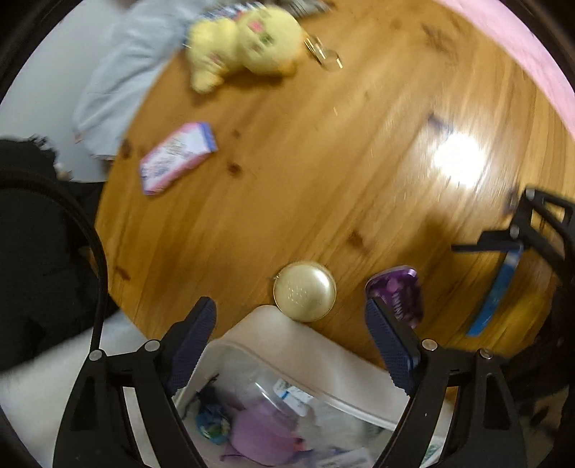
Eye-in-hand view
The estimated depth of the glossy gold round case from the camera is 20.6 cm.
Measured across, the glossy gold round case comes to 6.2 cm.
